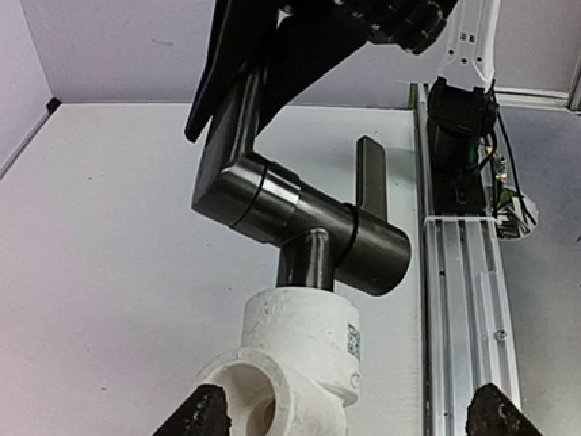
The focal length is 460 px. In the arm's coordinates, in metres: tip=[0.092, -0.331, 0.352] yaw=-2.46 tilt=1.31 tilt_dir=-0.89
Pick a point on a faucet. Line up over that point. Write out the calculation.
Faucet: pixel (310, 220)
Where the gripper would land: (353, 432)
Gap right in the picture ≈ -0.014 m
Gap up in the picture ≈ 0.068 m
Picture right, in the arm's axes = (cos(yaw), sin(yaw)) = (cos(-2.46), sin(-2.46)) = (-0.777, -0.630)
Picture up, in the arm's axes = (-sin(yaw), cos(yaw)) = (0.630, -0.777)
Move = gap right × picture right + gap up × picture up = -0.014 × (-0.777, -0.630) + 0.068 × (0.630, -0.777) = (0.054, -0.044) m
Target = tip + move = (0.092, -0.331) + (0.054, -0.044) = (0.146, -0.375) m
Distance to move = √(0.054² + (-0.044)²) = 0.070 m
Lined up before moving (within 0.02 m)? 0.070 ≥ 0.02, so no
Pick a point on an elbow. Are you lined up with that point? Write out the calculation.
Elbow: pixel (290, 389)
Where the gripper would land: (353, 432)
Gap right in the picture ≈ -0.015 m
Gap up in the picture ≈ 0.004 m
Picture right, in the arm's axes = (cos(yaw), sin(yaw)) = (cos(-2.46), sin(-2.46)) = (-0.777, -0.630)
Picture up, in the arm's axes = (-sin(yaw), cos(yaw)) = (0.630, -0.777)
Move = gap right × picture right + gap up × picture up = -0.015 × (-0.777, -0.630) + 0.004 × (0.630, -0.777) = (0.014, 0.006) m
Target = tip + move = (0.092, -0.331) + (0.014, 0.006) = (0.106, -0.325) m
Distance to move = √(0.014² + 0.006²) = 0.015 m
Lined up (within 0.02 m)? 0.015 < 0.02, so yes
